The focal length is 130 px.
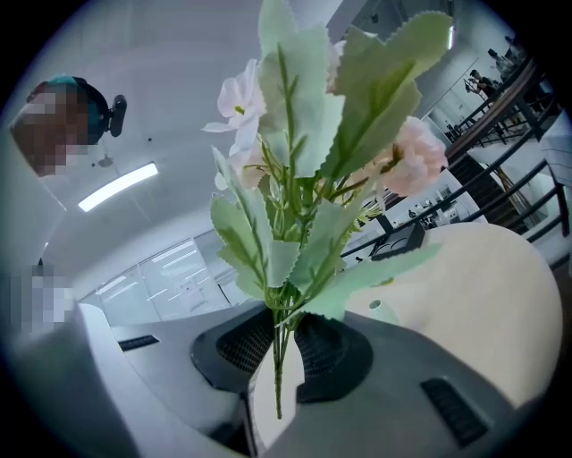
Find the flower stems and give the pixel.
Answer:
[281,349]

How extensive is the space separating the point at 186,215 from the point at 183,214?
0.188 feet

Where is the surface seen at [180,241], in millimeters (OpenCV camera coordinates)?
(-1907, 167, 2054)

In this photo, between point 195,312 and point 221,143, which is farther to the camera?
point 221,143

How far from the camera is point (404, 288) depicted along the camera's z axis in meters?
0.342

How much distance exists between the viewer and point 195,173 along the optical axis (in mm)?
2120

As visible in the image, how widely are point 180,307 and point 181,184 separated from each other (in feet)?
7.154

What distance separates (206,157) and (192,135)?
45.6 cm

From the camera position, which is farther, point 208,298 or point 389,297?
point 208,298

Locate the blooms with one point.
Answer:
[312, 179]

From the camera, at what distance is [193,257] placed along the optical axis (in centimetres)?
213.2

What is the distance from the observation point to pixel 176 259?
1977 millimetres

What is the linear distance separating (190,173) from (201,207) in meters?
0.687

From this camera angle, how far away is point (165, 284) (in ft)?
5.724

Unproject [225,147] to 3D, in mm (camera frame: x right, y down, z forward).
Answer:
(-1079, -1503, 2051)

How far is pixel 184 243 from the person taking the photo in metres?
2.141

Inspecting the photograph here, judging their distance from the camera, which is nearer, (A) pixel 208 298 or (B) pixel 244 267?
(B) pixel 244 267

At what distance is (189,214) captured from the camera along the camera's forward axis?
7.490ft

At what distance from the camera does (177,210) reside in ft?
7.168
